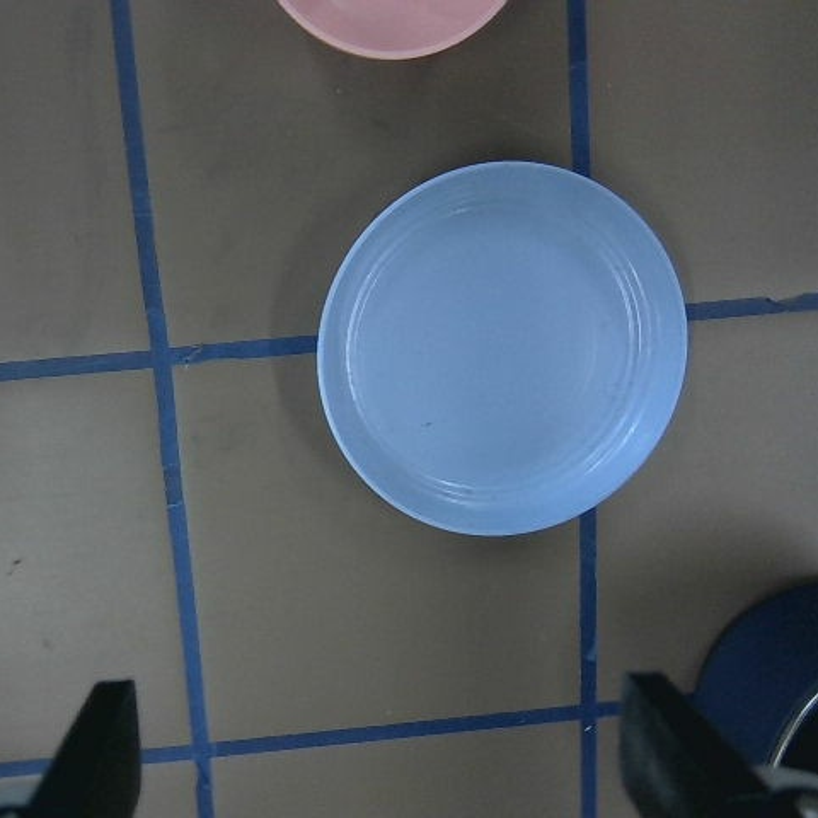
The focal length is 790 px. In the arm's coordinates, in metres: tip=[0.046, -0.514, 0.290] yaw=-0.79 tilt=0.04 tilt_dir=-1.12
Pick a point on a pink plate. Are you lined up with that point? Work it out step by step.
Pink plate: pixel (382, 29)
Where the gripper would land: (318, 455)
Offset right in the image: about 0.034 m
Offset up in the image: about 0.222 m
Image right, in the arm's axes = (cos(yaw), sin(yaw)) = (cos(-0.79), sin(-0.79)) = (0.704, -0.710)
Image up, in the arm's axes = (-sin(yaw), cos(yaw)) = (0.710, 0.704)
Move = offset right * image right + offset up * image up = 0.034 * (0.704, -0.710) + 0.222 * (0.710, 0.704) = (0.182, 0.132) m
Goal = tip + move = (0.046, -0.514) + (0.182, 0.132) = (0.228, -0.382) m
Length of the move = sqrt(0.182^2 + 0.132^2) = 0.225 m
Lined up (within 0.02 m)? 0.225 >= 0.02, so no
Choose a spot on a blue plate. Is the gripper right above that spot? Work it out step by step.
Blue plate: pixel (503, 331)
Where the gripper would land: (318, 455)
Offset right in the image: about 0.105 m
Offset up in the image: about 0.069 m
Image right, in the arm's axes = (cos(yaw), sin(yaw)) = (cos(-0.79), sin(-0.79)) = (0.704, -0.710)
Image up, in the arm's axes = (-sin(yaw), cos(yaw)) = (0.710, 0.704)
Move = offset right * image right + offset up * image up = 0.105 * (0.704, -0.710) + 0.069 * (0.710, 0.704) = (0.123, -0.026) m
Goal = tip + move = (0.046, -0.514) + (0.123, -0.026) = (0.169, -0.540) m
Length of the move = sqrt(0.123^2 + (-0.026)^2) = 0.126 m
Lined up (within 0.02 m)? 0.126 >= 0.02, so no
